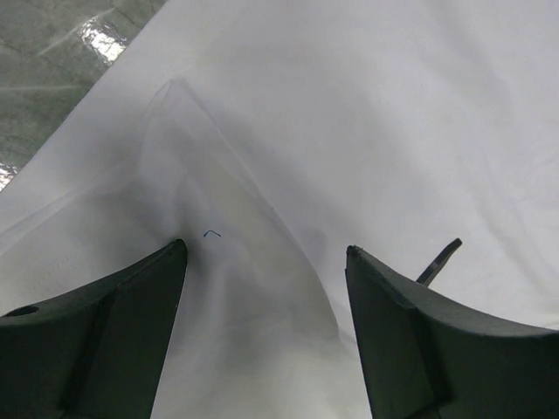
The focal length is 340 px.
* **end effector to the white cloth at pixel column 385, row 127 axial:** 6.6 cm
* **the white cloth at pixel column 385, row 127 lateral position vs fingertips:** Right by 6.1 cm
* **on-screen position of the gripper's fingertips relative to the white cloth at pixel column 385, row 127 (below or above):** Below
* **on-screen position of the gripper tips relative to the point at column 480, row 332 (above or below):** Above
